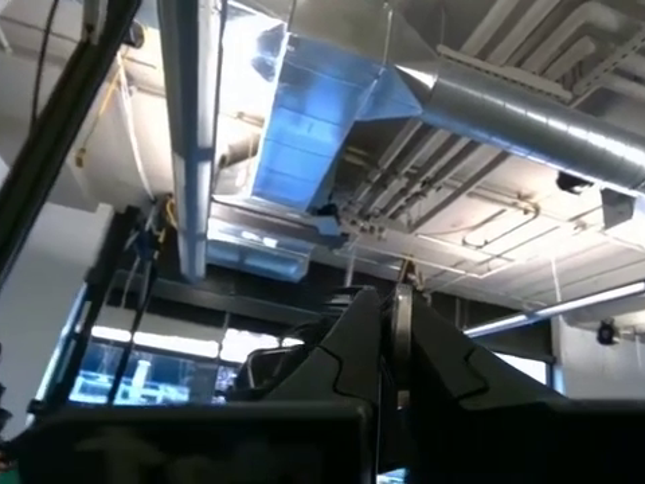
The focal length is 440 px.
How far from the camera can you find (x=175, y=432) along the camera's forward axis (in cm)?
3.5

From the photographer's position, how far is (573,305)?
357.8 centimetres

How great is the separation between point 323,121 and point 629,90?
146.9cm

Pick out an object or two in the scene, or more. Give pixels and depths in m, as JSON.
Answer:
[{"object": "thin utensil handle", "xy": [399, 323], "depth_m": 0.088}]

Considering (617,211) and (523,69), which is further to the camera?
(617,211)

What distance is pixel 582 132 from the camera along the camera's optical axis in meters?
1.895

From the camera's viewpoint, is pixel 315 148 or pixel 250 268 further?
pixel 250 268

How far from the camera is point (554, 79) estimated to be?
80.00 inches

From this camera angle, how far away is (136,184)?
3.757 m

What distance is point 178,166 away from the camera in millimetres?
2240

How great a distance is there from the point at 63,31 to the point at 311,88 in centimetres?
156.5

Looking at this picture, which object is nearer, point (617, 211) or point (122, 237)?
point (617, 211)

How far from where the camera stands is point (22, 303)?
339.8cm

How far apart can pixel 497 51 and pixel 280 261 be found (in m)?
2.593

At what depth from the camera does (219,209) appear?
342.4 centimetres

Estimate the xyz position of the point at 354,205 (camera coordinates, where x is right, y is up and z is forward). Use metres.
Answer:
(0.247, 0.285, 3.368)

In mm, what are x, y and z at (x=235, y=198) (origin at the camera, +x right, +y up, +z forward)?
(-619, 316, 3208)

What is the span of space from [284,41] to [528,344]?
404.1cm
